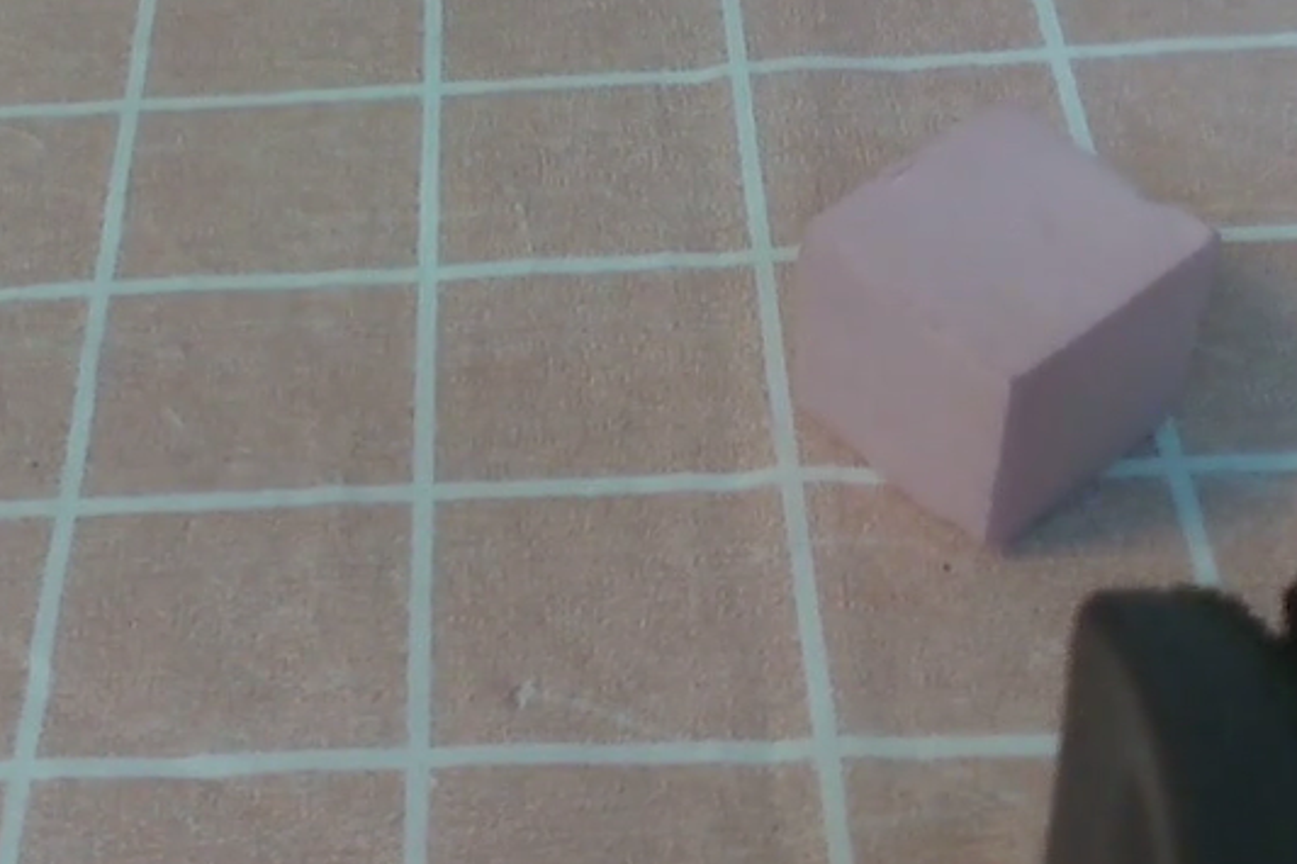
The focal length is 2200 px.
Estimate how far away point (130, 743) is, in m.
0.271
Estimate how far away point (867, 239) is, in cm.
26.6
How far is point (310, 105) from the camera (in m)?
0.352
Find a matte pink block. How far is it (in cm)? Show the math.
Position in the image: (998, 273)
Opposite edges: (886, 479), (1094, 156)
Size in pixels = √((1094 - 886)² + (479 - 156)²) = 384 px
True size ≈ 4.8 cm
Depth = focal length × true size / size in pixels = 2200 × 4.8 / 384 = 27.5 cm
